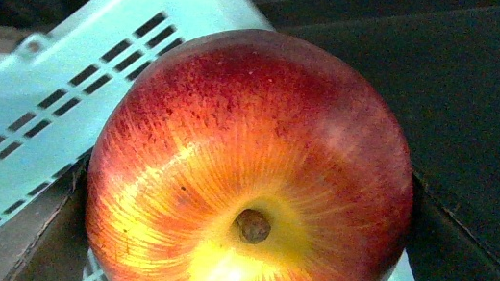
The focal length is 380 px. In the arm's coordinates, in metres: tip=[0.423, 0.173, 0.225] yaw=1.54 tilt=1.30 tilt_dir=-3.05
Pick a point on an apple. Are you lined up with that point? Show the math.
Apple: at (249, 182)
Spot straight below the gripper: (242, 169)
Error right in the picture ≈ 0.009 m
Error up in the picture ≈ -0.019 m
Picture right, in the arm's axes = (cos(yaw), sin(yaw)) = (cos(1.54), sin(1.54)) = (0.031, 1.000)
Picture up, in the arm's axes = (-sin(yaw), cos(yaw)) = (-1.000, 0.031)
Move = error right × picture right + error up × picture up = 0.009 × (0.031, 1.000) + (-0.019) × (-1.000, 0.031) = (0.019, 0.008) m
Target = tip + move = (0.423, 0.173) + (0.019, 0.008) = (0.442, 0.181) m
Length of the move = √(0.019² + 0.008²) = 0.021 m
Lined up (within 0.02 m)? 0.021 ≥ 0.02, so no
